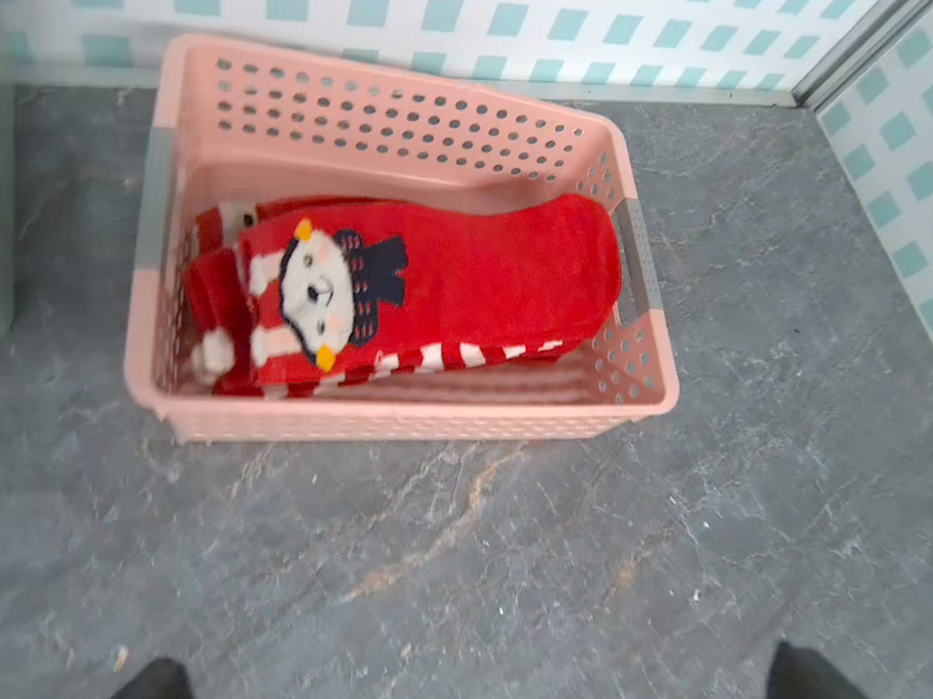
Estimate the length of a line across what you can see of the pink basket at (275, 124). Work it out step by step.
True span ≈ 30.0 cm
Opposite edges: (138, 237), (645, 237)
Span in the image = 645 - 138 = 507 px
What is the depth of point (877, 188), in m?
0.70
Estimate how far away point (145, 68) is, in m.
0.46
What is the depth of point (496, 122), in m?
0.44
